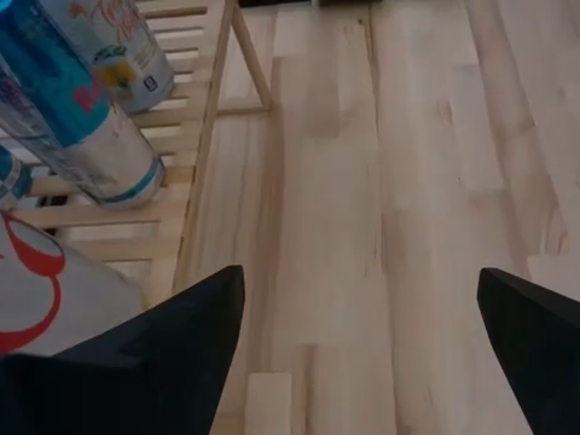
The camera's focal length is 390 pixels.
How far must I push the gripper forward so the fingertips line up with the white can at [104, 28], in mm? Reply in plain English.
Projected onto the approach axis, the distance from the fingertips to the white can at [104, 28] comes to 163mm.
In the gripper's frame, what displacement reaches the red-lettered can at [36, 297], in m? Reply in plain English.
In the end effector's own frame, reaching the red-lettered can at [36, 297] takes a move of 0.123m left, 0.022m down and 0.031m forward.
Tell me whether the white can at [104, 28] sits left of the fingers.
yes
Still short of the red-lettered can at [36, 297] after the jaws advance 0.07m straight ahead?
no
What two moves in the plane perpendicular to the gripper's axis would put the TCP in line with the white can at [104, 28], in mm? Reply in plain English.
To line the gripper up with the white can at [104, 28] in its own frame, it should move 151mm left and 85mm up.
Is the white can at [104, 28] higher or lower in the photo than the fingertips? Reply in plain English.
In the photo, the white can at [104, 28] appears higher than the fingertips.
